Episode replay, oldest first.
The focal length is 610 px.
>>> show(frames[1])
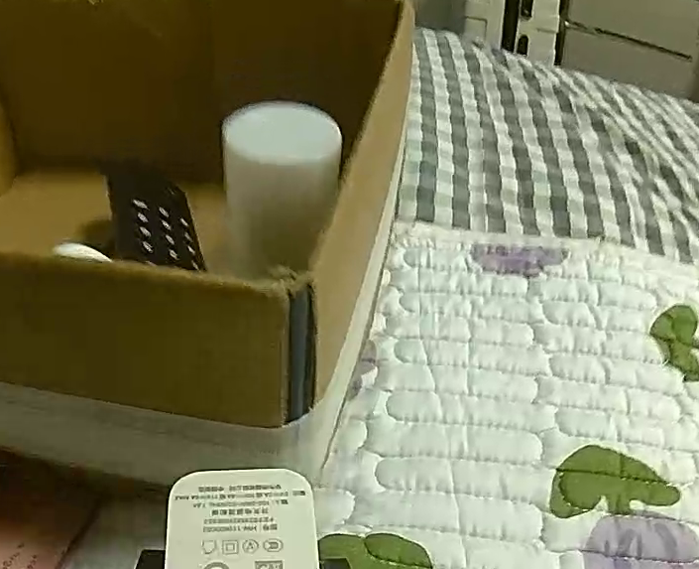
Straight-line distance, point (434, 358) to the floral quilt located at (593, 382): 6.5 cm.
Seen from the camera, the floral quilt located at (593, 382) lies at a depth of 22.7 cm.
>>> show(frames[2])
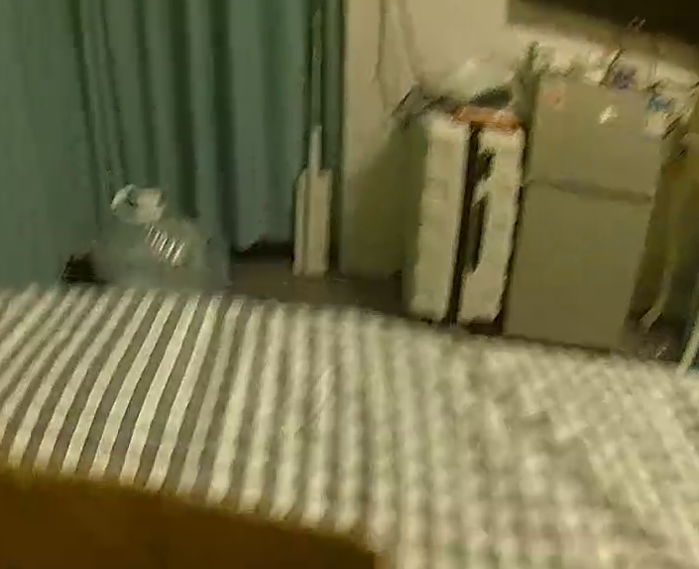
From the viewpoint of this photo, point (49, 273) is 182.8 cm away.
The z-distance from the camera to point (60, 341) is 42.7 cm.
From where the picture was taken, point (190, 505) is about 20.2 cm away.
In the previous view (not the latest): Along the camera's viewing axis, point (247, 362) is 11.8 cm out.
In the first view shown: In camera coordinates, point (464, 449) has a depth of 20.4 cm.
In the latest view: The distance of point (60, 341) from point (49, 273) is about 159.1 cm.
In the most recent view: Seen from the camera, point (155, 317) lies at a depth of 46.9 cm.
